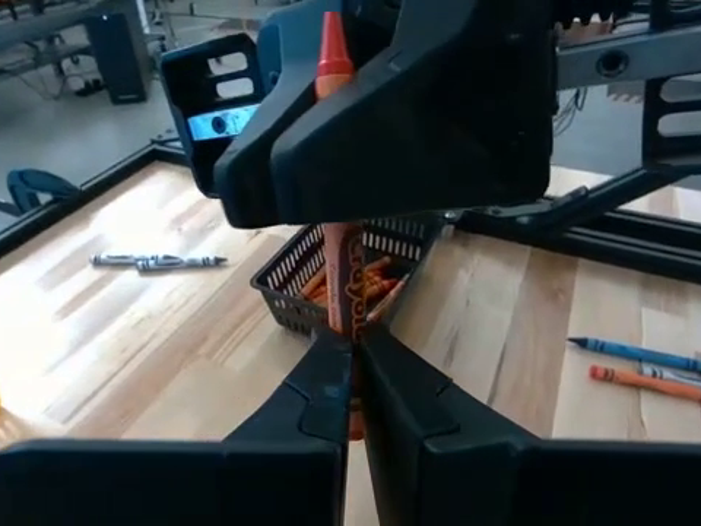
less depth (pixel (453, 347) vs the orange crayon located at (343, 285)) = the orange crayon located at (343, 285)
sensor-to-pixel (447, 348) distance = 386 mm
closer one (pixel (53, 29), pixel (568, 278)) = pixel (568, 278)
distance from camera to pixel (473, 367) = 372 mm
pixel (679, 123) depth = 130 mm
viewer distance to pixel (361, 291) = 102 mm
